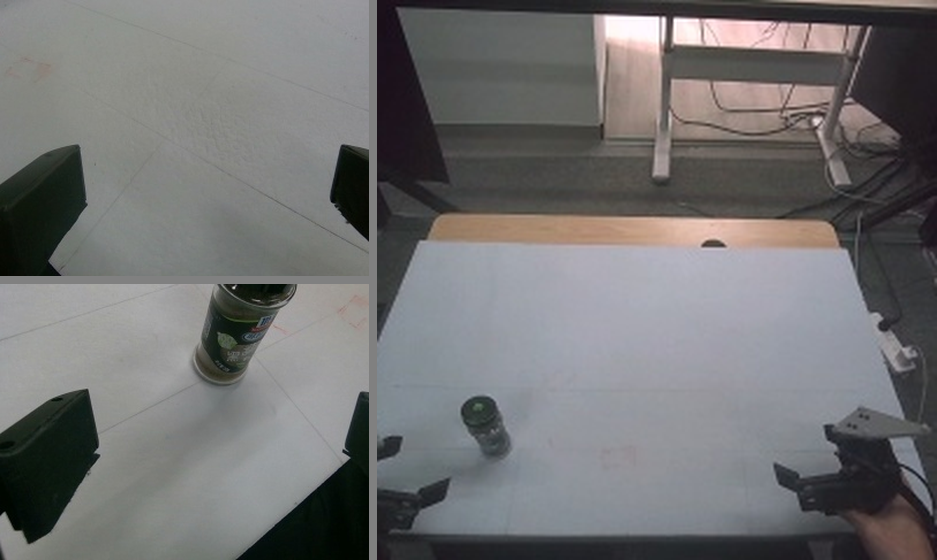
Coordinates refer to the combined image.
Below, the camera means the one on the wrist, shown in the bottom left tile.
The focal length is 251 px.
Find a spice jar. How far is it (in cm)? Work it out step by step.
Location: (242, 331)
Edge pixels: (209, 306), (261, 338)
Apparent size = √((261 − 209)² + (338 − 306)²) = 61 px
Real size ≈ 3.5 cm
Depth = focal length × real size / apparent size = 251 × 3.5 / 61 = 14.4 cm
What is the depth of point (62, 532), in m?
0.130
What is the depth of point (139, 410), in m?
0.166
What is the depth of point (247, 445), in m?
0.171
